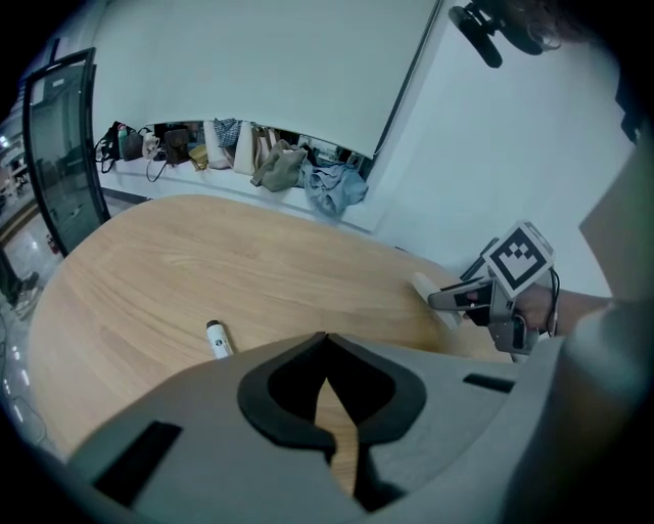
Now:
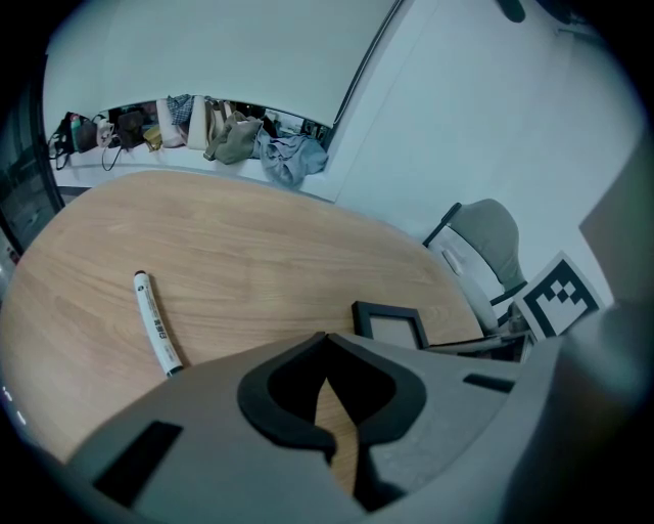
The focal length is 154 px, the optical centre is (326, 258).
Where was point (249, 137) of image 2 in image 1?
[295, 166]
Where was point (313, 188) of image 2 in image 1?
[354, 218]
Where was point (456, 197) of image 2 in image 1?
[492, 226]
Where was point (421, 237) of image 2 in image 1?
[459, 272]
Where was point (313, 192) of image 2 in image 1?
[354, 223]
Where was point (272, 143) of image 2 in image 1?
[315, 173]
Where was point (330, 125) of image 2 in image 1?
[370, 156]
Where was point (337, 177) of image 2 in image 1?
[378, 208]
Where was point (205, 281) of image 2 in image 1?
[283, 333]
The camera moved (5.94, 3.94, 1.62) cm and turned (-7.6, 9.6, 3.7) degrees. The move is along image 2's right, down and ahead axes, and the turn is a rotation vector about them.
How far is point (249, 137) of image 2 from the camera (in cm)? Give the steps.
Same point in image 1: (295, 166)
Lens distortion: too large to triangulate
Depth: about 51.7 cm
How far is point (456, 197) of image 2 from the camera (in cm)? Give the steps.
Same point in image 1: (492, 226)
Lens distortion: too large to triangulate
Depth: about 82.1 cm
